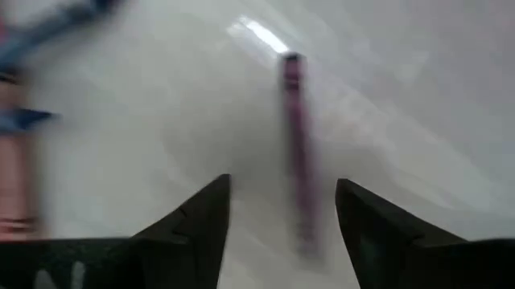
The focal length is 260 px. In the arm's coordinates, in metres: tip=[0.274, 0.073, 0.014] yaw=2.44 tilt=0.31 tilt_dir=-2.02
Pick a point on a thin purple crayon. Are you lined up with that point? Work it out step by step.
Thin purple crayon: at (297, 144)
Where the gripper would land: (284, 190)
Offset right in the image ≈ 0.004 m
Offset up in the image ≈ 0.019 m
Image right, in the arm's axes = (cos(yaw), sin(yaw)) = (cos(2.44), sin(2.44)) = (-0.764, 0.645)
Image up, in the arm's axes = (-sin(yaw), cos(yaw)) = (-0.645, -0.764)
Move = offset right × image right + offset up × image up = 0.004 × (-0.764, 0.645) + 0.019 × (-0.645, -0.764) = (-0.015, -0.012) m
Target = tip + move = (0.274, 0.073) + (-0.015, -0.012) = (0.259, 0.061) m
Length of the move = √((-0.015)² + (-0.012)²) = 0.019 m
Lined up (within 0.02 m)? 0.019 < 0.02, so yes
